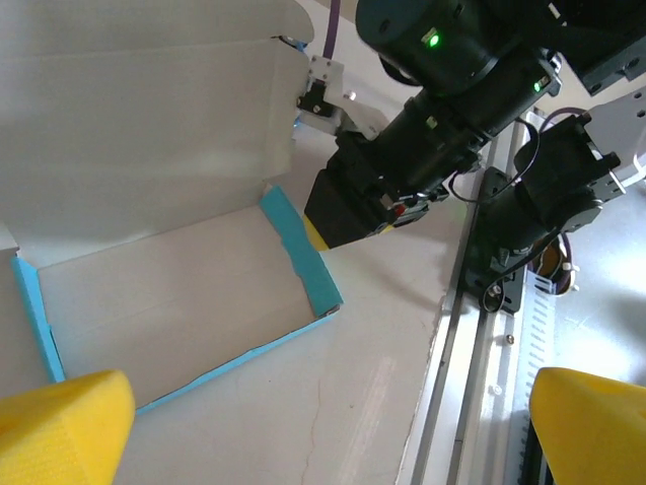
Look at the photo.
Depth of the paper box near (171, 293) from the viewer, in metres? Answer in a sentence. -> I'd estimate 0.316 metres.
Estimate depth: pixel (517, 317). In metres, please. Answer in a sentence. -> It's 0.418 metres away.
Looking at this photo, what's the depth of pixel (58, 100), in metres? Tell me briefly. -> 0.215 metres, roughly.
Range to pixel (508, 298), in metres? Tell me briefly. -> About 0.414 metres.
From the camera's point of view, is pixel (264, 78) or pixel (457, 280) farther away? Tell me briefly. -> Pixel (457, 280), by depth.
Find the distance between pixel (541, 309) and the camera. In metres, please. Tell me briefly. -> Estimated at 0.435 metres.
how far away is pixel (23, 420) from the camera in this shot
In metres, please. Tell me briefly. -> Maybe 0.069 metres.
